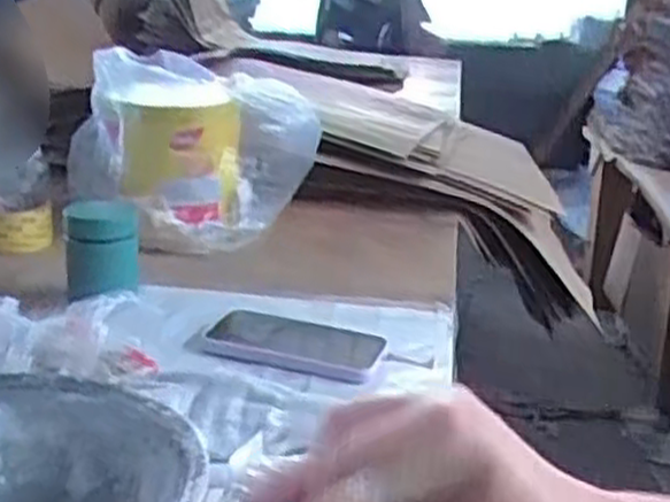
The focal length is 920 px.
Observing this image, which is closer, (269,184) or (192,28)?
(269,184)

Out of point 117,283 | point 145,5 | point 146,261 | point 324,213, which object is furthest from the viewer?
point 145,5

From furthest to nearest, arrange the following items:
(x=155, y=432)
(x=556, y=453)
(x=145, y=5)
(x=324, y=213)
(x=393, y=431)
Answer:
(x=145, y=5) → (x=556, y=453) → (x=324, y=213) → (x=155, y=432) → (x=393, y=431)

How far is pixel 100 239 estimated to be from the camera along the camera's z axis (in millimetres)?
855

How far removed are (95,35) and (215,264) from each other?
70.92 inches

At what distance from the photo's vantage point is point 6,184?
1.11 meters

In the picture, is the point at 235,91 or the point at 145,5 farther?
the point at 145,5

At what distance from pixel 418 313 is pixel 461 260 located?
1.575ft

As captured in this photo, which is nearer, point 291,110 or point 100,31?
point 291,110

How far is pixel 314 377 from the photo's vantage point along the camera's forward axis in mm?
749

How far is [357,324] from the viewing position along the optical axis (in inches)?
33.70

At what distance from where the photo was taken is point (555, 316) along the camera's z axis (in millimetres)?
1430

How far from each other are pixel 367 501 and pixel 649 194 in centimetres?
226.9

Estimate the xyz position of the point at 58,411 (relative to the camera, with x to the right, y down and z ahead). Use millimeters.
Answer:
(-169, 98, 568)

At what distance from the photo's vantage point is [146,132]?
104.2cm

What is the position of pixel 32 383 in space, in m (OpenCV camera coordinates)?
(-0.184, 0.081, 0.568)

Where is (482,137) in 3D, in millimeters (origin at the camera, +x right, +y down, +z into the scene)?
(278, -215, 1728)

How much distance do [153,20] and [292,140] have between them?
1.68 metres

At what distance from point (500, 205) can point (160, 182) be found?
46.8cm

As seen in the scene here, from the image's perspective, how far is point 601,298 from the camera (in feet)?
8.74

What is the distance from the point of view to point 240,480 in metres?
0.51

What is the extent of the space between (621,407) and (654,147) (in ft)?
2.18

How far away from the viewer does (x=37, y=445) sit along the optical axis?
568 millimetres
